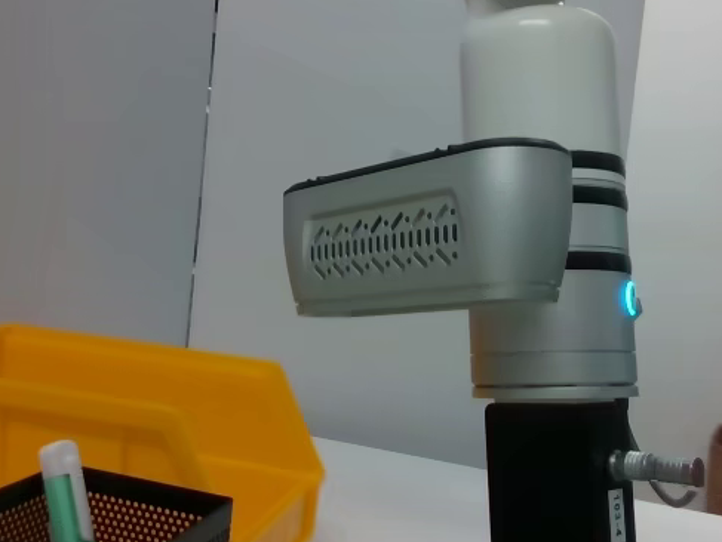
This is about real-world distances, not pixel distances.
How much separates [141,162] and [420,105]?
26.7 cm

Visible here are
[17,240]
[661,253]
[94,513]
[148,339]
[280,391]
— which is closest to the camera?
[94,513]

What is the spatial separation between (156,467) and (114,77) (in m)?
0.419

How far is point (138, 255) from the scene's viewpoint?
0.795 meters

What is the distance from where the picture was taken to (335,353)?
888mm

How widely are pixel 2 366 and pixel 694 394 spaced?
256.6 cm

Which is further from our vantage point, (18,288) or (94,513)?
(18,288)

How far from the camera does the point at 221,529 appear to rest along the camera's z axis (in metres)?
0.315

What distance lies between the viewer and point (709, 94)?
2683 mm

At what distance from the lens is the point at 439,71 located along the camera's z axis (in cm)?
85.5

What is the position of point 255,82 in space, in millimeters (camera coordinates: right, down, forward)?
(-103, -185, 877)

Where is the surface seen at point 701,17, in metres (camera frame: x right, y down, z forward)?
(0.988, -0.740, 2.660)

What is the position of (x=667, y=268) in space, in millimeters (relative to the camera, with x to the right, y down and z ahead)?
(928, -7, 2771)

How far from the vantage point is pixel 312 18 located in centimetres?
86.5

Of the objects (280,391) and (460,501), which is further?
(460,501)

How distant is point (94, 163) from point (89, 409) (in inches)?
13.84

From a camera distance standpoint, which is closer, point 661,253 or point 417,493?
point 417,493

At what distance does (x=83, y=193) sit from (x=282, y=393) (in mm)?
282

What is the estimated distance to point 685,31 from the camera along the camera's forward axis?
267.1cm

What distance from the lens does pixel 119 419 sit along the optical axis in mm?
404

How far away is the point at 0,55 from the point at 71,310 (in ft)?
0.677

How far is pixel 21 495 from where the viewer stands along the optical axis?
318mm

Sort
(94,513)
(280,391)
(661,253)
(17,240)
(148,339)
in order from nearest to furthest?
(94,513) < (280,391) < (17,240) < (148,339) < (661,253)
